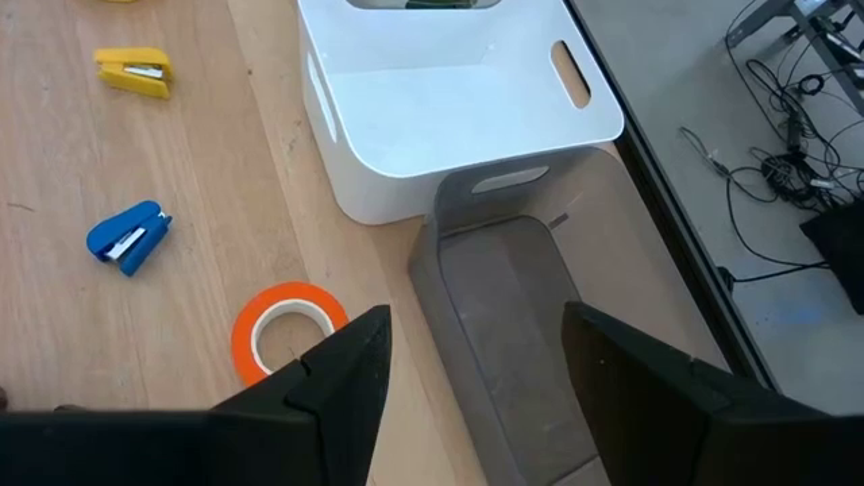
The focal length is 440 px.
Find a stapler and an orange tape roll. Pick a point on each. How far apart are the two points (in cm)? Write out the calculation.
Stapler: pixel (127, 235), depth ~ 22.9 cm
Orange tape roll: pixel (299, 297), depth ~ 23.9 cm
Gap in the image plane ~ 9.5 cm
Depth gap = 23.9 - 22.9 = 1.0 cm
Total distance = sqrt(gap in the image plane**2 + depth gap**2) = sqrt(9.5**2 + 1.0**2) = 9.6 cm
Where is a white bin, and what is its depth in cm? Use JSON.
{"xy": [436, 96], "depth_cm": 35.2}
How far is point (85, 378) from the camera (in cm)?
21.4
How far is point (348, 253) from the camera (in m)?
0.284
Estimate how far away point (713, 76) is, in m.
2.172
